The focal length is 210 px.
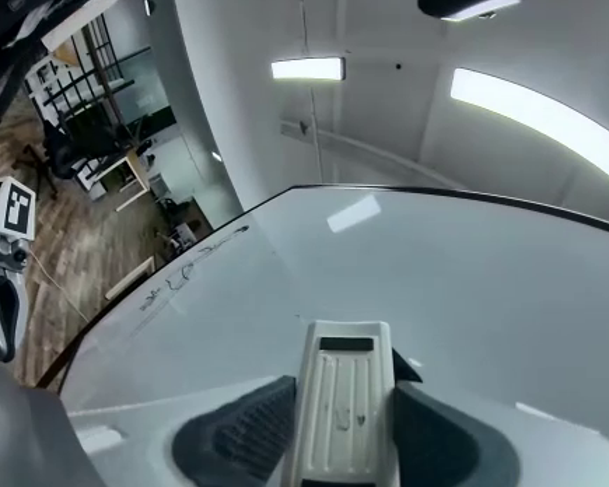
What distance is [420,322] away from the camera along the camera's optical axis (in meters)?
0.146

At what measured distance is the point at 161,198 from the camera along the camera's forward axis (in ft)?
17.272

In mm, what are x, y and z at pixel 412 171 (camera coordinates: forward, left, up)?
(2479, -1347, 970)

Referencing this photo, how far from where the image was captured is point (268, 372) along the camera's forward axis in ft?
0.534

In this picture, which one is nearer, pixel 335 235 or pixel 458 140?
pixel 335 235

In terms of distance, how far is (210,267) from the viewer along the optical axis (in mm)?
425

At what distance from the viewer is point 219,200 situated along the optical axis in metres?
5.656

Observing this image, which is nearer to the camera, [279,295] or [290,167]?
[279,295]

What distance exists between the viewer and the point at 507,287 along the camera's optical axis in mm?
132

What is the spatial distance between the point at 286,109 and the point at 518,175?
3958mm

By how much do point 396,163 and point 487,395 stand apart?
302.3 centimetres

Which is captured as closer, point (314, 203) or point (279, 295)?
point (279, 295)

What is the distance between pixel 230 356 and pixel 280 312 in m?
0.069

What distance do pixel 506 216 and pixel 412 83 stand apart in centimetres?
255.4

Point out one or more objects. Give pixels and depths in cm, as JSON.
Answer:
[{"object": "pale ribbed block", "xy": [346, 421], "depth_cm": 7.6}]

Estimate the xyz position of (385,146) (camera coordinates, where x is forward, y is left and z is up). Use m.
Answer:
(2.652, -1.047, 1.348)

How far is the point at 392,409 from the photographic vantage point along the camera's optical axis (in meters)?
0.075

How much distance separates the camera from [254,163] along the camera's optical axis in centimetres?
450.5
